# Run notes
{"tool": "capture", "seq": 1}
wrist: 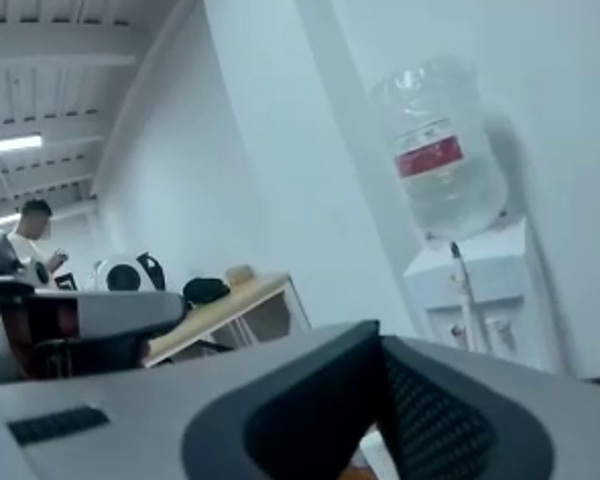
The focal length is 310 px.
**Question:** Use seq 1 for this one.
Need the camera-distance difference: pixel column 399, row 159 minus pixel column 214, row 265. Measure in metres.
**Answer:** Around -1.93 m

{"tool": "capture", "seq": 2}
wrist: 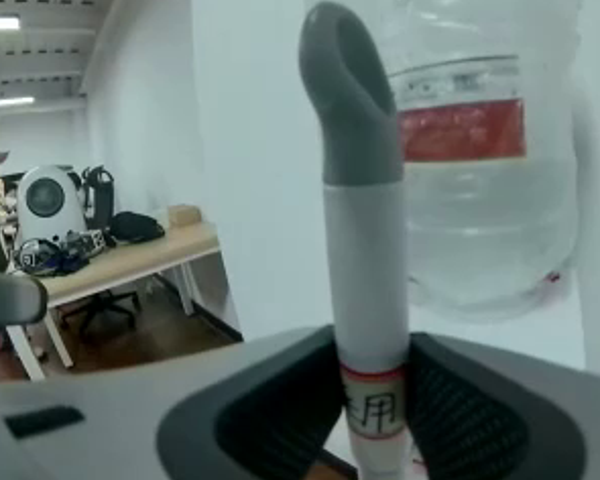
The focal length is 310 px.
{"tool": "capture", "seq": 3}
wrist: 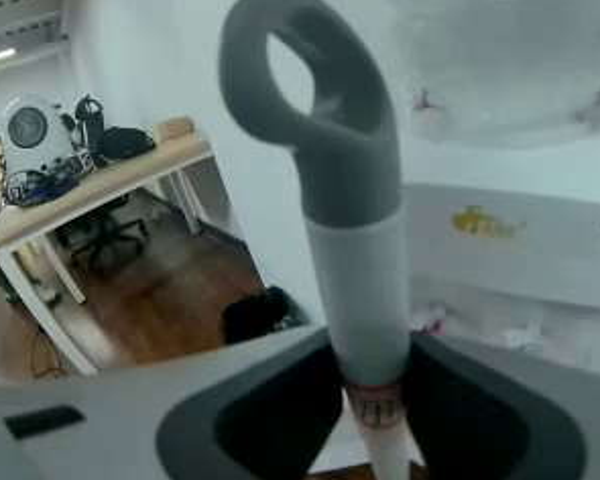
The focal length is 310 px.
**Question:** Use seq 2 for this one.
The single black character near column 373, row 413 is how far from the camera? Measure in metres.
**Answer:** Around 0.10 m

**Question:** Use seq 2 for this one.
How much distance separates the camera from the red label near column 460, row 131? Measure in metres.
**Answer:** Around 0.25 m

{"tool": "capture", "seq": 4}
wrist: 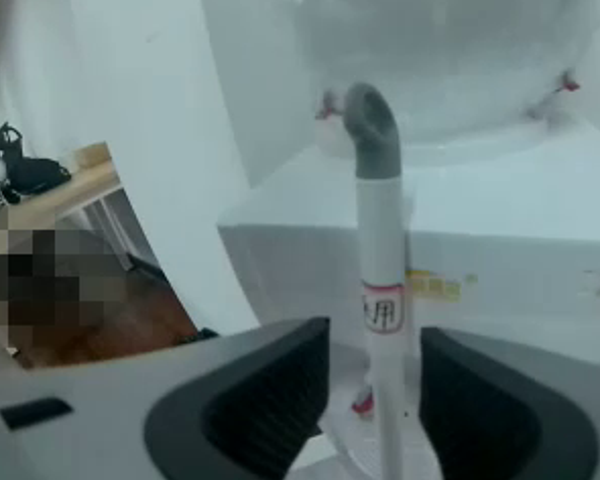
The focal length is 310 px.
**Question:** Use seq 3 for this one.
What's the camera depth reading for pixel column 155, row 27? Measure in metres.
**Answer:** Around 1.48 m

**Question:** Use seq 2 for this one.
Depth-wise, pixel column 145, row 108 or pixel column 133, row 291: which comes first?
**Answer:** Pixel column 145, row 108

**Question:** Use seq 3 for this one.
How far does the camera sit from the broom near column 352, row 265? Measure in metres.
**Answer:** Around 0.08 m

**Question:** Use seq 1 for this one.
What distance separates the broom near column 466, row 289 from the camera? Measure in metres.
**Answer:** Around 0.64 m

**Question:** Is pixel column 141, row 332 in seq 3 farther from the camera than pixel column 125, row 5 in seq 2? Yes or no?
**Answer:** No

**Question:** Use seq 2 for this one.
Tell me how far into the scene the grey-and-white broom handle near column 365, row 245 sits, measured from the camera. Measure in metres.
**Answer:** Around 0.08 m

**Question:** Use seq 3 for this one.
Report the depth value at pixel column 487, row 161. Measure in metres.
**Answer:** Around 0.23 m

